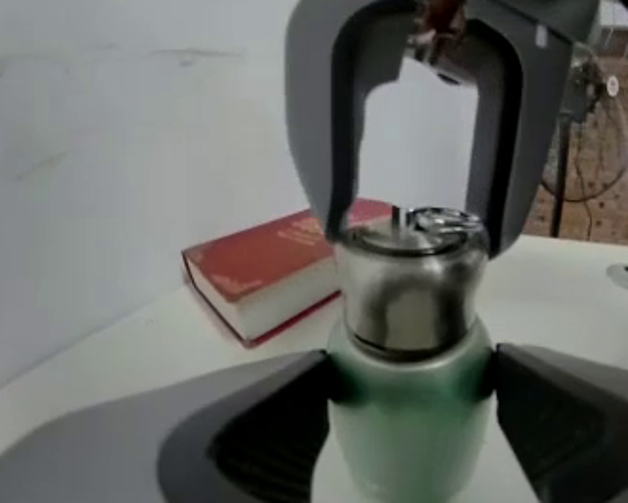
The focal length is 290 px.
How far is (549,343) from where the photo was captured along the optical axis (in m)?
0.171

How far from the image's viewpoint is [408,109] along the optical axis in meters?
0.768

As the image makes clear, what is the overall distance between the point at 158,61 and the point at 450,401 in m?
0.429

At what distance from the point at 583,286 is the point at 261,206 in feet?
1.469

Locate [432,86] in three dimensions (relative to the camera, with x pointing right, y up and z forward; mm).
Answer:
(406, 604, 874)

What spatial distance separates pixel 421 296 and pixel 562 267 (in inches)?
11.34

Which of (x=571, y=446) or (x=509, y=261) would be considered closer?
(x=571, y=446)

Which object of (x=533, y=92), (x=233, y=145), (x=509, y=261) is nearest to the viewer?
(x=533, y=92)

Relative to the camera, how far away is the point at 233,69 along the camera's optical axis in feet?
1.236

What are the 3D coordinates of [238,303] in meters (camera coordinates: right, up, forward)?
(-0.062, -0.043, 0.243)

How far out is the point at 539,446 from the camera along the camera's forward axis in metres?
0.068

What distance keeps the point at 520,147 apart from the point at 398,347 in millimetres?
87

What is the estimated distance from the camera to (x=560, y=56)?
0.213 feet

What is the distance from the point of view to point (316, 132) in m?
0.098

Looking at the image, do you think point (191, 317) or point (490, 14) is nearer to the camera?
point (490, 14)

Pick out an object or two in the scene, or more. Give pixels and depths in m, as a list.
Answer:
- steel lid [410,273]: 0.085 m
- small pale green bottle [404,399]: 0.102 m

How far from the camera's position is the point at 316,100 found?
0.094 metres

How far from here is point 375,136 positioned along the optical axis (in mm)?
670
